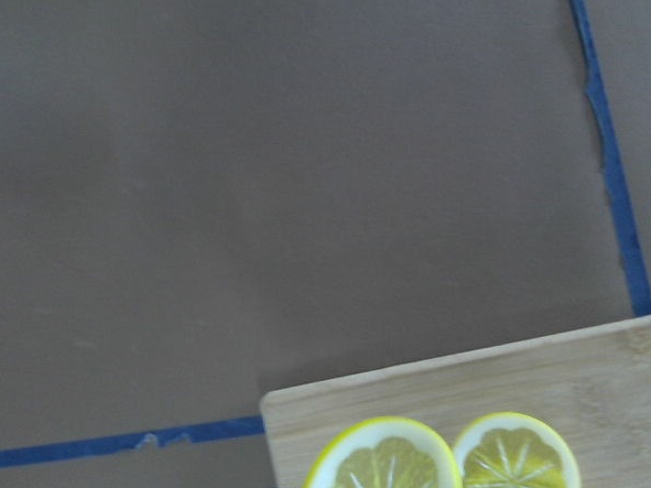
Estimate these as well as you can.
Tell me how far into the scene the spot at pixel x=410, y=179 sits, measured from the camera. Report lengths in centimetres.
27.2 cm.
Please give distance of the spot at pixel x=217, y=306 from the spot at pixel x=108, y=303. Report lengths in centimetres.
6.6 cm.
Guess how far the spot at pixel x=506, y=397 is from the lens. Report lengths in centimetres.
24.4 cm.
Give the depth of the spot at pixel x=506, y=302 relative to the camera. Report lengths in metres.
0.261 m.
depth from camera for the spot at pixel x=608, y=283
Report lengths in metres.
0.253 m.
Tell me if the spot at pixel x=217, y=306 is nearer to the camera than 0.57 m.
Yes.
